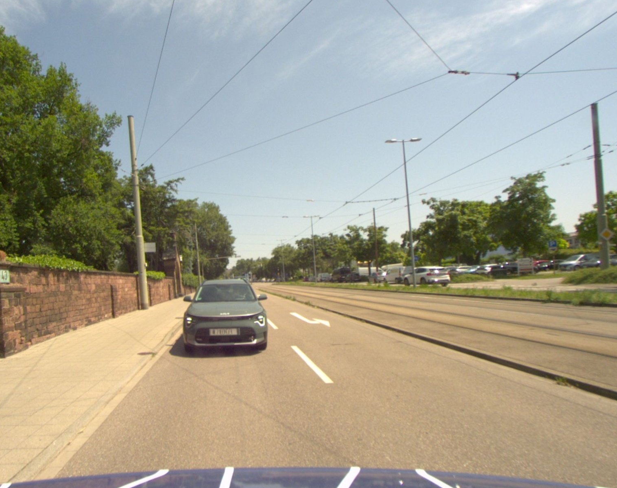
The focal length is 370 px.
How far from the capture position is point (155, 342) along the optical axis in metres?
8.97

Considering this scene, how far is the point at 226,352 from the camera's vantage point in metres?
8.13

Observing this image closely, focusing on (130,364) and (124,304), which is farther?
(124,304)

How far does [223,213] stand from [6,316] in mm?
67996

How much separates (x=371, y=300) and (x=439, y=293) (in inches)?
136

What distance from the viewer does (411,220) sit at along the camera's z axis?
27.0m

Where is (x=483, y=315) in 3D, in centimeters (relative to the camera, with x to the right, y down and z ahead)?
(538, 238, 1322)

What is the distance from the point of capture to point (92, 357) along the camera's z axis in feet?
23.9

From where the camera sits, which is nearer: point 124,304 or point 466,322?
point 466,322

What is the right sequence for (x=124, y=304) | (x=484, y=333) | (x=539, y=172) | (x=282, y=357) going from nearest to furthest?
(x=282, y=357), (x=484, y=333), (x=124, y=304), (x=539, y=172)

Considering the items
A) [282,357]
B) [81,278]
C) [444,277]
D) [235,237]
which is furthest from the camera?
[235,237]

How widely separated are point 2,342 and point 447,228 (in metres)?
39.3

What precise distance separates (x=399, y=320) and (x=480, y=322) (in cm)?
228

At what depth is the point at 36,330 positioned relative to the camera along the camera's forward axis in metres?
8.15

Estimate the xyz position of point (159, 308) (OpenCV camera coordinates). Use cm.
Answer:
(-879, 374, 2034)

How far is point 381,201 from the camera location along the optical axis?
895 inches

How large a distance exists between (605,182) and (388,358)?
24824mm

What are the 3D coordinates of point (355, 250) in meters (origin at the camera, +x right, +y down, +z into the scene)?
(6.88, 1.21, 63.82)

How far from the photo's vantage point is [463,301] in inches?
727

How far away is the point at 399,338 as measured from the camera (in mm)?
10170

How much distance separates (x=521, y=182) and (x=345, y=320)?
34155 mm

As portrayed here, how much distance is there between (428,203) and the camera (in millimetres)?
45720
